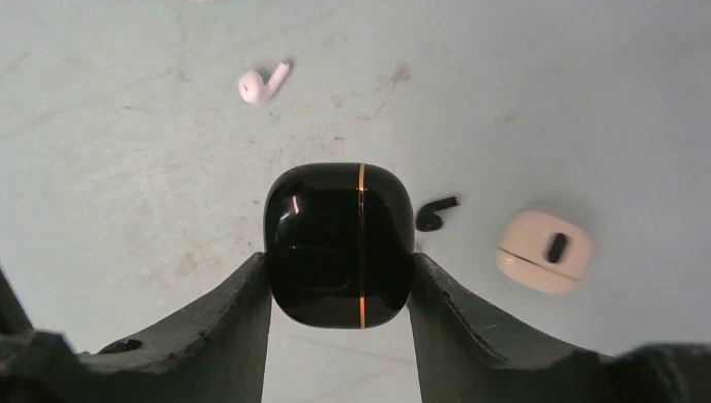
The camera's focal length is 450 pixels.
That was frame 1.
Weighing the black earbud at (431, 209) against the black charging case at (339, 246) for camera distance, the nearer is the black charging case.
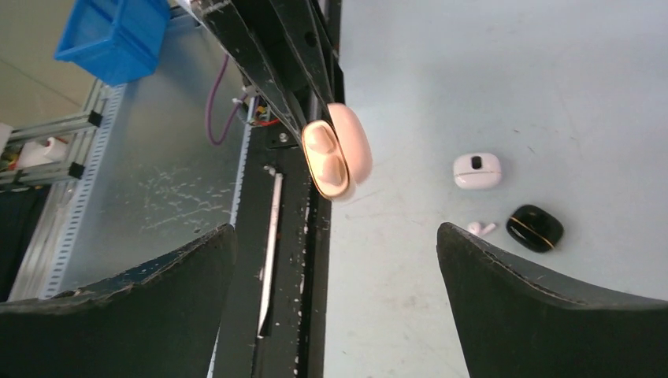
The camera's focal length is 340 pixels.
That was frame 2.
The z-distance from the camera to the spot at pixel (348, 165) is 19 centimetres.
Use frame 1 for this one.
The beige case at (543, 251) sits 26 centimetres from the camera.
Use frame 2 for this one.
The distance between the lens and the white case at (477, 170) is 40 centimetres.
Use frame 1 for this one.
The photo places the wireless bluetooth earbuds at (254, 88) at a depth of 25 centimetres.
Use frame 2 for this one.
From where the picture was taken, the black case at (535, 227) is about 36 centimetres away.
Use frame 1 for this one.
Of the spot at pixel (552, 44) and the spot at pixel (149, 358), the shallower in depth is the spot at pixel (149, 358).
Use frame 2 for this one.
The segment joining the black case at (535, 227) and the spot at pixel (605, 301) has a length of 34 centimetres.
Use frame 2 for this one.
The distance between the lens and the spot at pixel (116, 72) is 72 centimetres.
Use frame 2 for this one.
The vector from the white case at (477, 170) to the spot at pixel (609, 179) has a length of 14 centimetres.
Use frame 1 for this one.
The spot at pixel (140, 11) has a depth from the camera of 24 centimetres.
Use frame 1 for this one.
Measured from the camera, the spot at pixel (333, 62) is 26 centimetres away.
